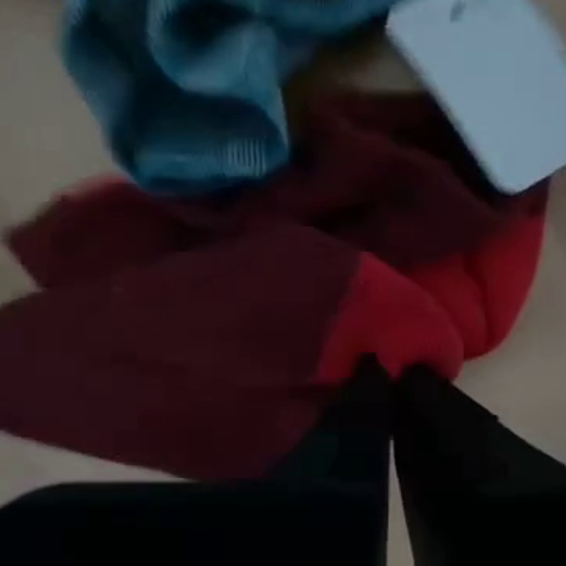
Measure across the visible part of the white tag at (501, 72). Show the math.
Physical size ≈ 3.4 cm
Edges: (445, 113), (557, 33)
Size in pixels = √((557 − 445)² + (113 − 33)²) = 138 px
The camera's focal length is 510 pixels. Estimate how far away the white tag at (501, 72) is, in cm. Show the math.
Depth = focal length × physical size / size in pixels = 510 × 3.4 / 138 = 12.6 cm
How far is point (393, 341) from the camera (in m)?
0.11
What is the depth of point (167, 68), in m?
0.10
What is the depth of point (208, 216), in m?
0.13
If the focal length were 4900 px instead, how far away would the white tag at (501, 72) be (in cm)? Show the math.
Depth = focal length × physical size / size in pixels = 4900 × 3.4 / 138 = 120.7 cm
